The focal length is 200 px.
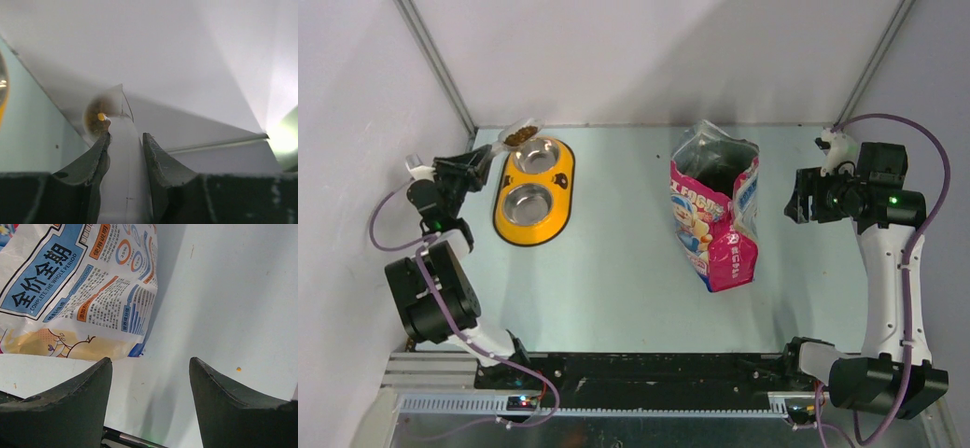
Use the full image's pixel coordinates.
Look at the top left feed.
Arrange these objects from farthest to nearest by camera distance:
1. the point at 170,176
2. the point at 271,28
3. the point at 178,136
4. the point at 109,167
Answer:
the point at 178,136, the point at 271,28, the point at 109,167, the point at 170,176

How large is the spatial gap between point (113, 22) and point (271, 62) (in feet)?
1.64

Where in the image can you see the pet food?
[96,119]

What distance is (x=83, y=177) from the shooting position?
6.9 cm

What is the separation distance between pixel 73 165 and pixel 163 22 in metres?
0.44

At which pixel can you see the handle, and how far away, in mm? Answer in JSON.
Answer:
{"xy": [128, 163], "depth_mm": 115}

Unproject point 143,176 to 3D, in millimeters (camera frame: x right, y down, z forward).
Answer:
(-3, 36, 113)

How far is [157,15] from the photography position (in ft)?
1.43

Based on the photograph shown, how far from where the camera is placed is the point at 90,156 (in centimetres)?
9.4

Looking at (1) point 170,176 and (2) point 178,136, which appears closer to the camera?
(1) point 170,176

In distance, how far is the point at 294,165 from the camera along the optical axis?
7.853ft

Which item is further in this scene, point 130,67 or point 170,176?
point 130,67

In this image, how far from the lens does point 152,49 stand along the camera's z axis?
1.685ft

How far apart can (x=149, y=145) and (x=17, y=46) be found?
0.47m

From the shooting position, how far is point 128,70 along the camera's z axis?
0.56m

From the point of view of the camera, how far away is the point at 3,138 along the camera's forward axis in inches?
13.80

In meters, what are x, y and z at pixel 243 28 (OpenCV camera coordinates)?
(0.230, -0.204, 0.511)

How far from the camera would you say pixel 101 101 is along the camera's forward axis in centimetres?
18.0

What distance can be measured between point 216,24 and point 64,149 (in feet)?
1.84
